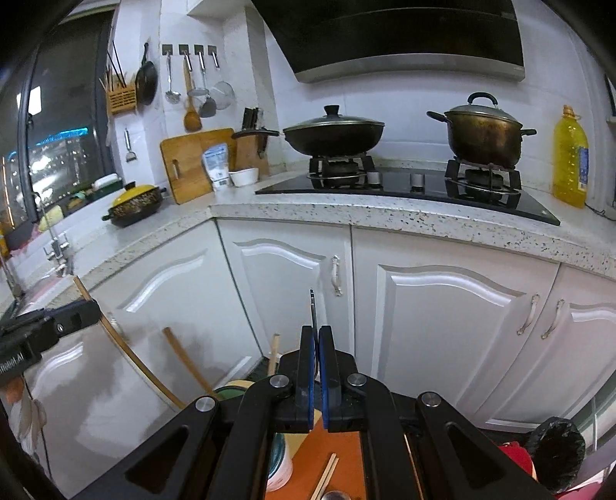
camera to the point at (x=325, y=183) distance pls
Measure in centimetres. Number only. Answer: 59.6
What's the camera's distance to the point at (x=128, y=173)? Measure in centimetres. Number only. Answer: 79.0
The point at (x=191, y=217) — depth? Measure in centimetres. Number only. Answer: 60.1
